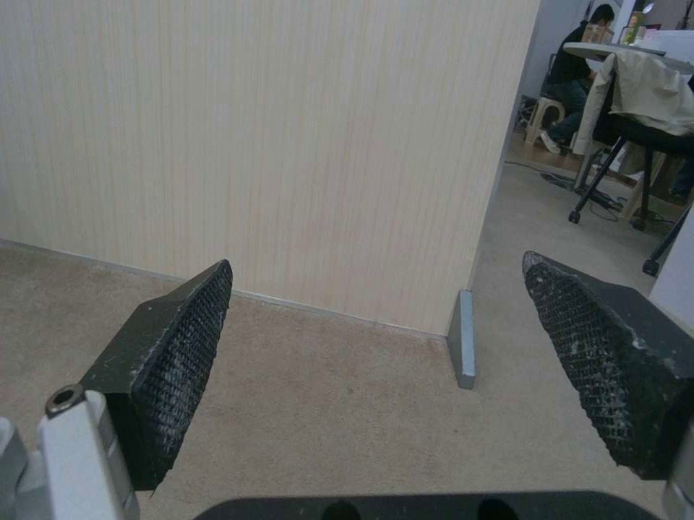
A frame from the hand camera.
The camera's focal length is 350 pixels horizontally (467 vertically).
How far is pixel (515, 380) from where the picture was taken (m)? Round it.
0.82 m.

Depth estimate for pixel (203, 217), please. [m] Round it.
0.76 m.

What's the camera depth reading for pixel (82, 225) (m)? Round it.
0.79 m.

Tell me the distance from the viewpoint to pixel (444, 105). [m] Round it.
0.62 m.

Along the viewing direction, how far away is pixel (198, 194) (m)? Round it.
0.73 m.

If I'm looking through this camera, how far away is pixel (21, 408) (m)? Round it.
0.52 m.

Quick one: depth of pixel (373, 133) (m)? Round it.
0.65 m.

Estimate the true distance between pixel (198, 194) and pixel (444, 105). [m] Round it.
0.51 m.

